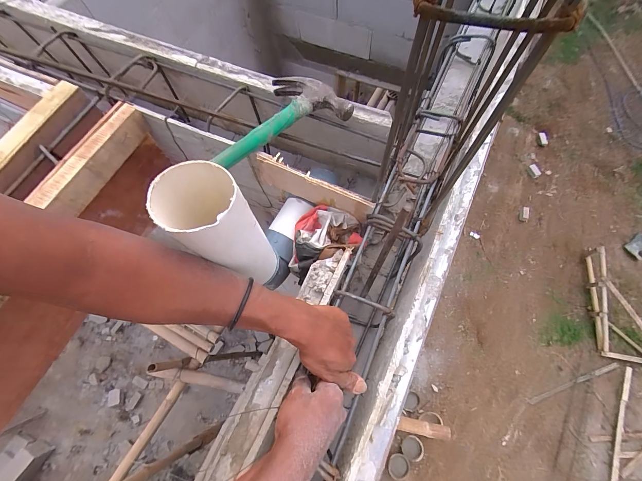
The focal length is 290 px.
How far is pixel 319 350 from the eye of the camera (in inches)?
13.07

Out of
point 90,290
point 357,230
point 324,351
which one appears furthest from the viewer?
point 357,230

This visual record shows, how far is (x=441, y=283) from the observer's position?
424 mm

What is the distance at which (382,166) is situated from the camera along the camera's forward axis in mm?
384

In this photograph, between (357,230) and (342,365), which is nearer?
(342,365)

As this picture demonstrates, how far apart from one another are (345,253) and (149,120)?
44.5cm

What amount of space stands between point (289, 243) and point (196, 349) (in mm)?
1708

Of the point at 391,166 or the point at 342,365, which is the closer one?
the point at 342,365

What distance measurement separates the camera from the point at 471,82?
0.70 meters

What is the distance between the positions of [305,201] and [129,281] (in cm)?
31.6

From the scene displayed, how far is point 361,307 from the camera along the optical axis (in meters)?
0.56

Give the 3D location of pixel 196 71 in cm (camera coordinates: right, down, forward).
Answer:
(-24.6, -33.5, 57.2)

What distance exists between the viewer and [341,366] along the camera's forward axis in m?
0.34

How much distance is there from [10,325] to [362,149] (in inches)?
27.35

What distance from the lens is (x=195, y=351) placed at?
6.089 feet

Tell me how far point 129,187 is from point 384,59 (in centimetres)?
188.8

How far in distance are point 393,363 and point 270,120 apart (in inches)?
15.82

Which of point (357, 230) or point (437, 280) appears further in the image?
point (357, 230)

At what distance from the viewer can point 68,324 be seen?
60.1 cm

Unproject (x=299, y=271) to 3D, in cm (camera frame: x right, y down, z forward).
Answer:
(-3.5, 5.1, 47.4)

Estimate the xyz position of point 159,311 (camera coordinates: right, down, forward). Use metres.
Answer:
(-0.147, 0.065, 0.264)

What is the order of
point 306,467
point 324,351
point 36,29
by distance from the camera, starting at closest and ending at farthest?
point 306,467 < point 324,351 < point 36,29

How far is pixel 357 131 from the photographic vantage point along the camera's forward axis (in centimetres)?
52.8
